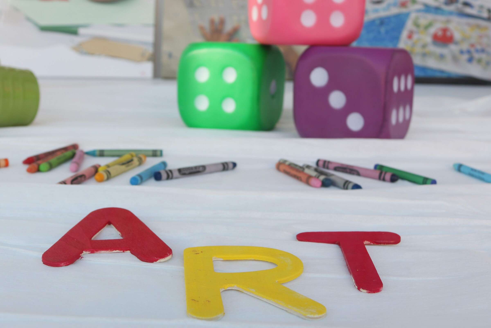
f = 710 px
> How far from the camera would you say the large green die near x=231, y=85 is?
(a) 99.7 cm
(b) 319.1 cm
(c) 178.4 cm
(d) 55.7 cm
(a)
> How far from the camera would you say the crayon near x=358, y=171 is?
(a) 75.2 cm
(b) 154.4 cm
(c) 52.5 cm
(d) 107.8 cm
(a)
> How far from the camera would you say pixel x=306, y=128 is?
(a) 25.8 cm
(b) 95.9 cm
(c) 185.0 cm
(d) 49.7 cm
(b)
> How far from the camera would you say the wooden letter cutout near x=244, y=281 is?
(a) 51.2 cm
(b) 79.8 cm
(a)
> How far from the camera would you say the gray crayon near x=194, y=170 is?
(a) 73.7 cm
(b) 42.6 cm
(a)
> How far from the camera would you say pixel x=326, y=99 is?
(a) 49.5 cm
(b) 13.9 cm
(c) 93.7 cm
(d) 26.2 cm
(c)
